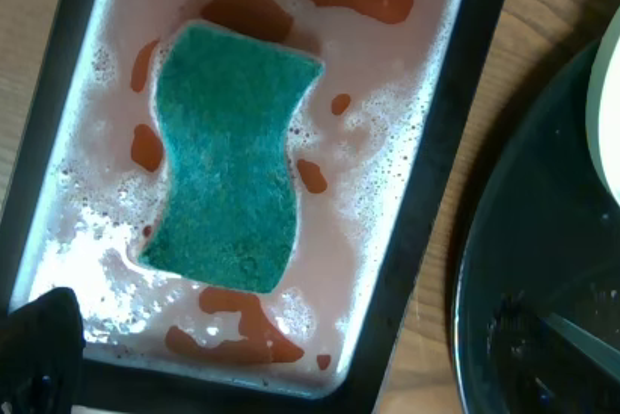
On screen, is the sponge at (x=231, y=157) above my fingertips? yes
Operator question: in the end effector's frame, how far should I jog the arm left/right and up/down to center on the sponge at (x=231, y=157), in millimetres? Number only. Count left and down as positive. (26, 34)
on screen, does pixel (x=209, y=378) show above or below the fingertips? below
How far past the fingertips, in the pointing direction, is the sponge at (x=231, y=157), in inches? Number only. 5.1
